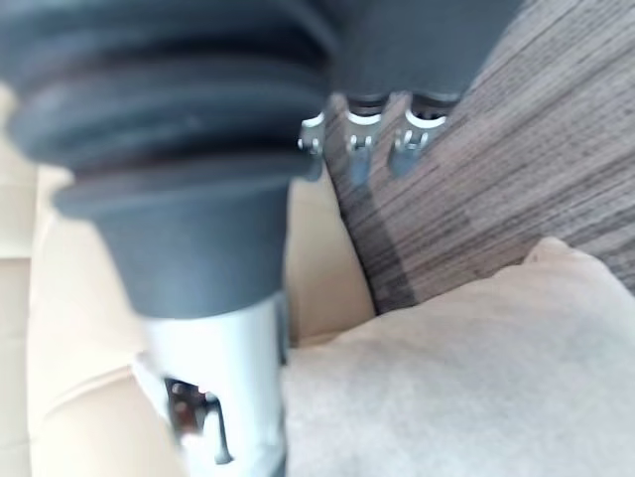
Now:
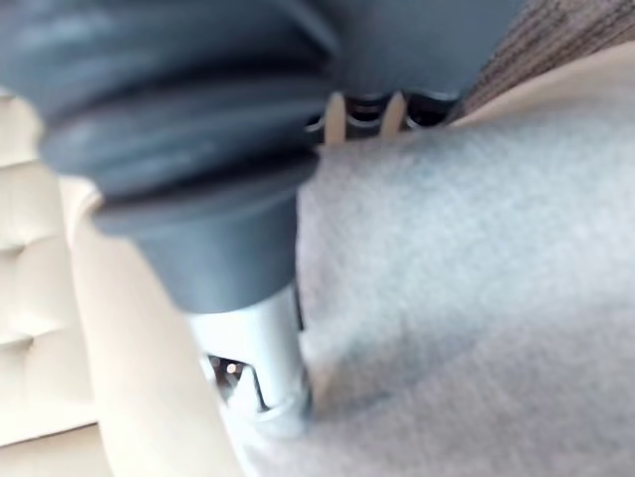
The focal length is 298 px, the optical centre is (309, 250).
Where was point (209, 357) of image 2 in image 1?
on the gripper
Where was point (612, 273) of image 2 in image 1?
out of view
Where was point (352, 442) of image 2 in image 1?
out of view
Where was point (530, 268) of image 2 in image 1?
out of view
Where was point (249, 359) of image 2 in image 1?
on the gripper
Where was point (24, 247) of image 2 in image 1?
out of view
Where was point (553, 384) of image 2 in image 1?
out of view
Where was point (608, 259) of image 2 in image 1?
out of view
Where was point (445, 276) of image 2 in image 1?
out of view
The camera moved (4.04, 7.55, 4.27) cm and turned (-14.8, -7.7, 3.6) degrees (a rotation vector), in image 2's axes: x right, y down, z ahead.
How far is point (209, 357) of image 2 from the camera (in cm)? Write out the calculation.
In image 1: it moves with the camera, so can't triangulate
Depth ≈ 5.5 cm
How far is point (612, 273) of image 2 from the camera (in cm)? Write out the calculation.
In image 1: out of view, so can't triangulate
Depth ≈ 7.7 cm
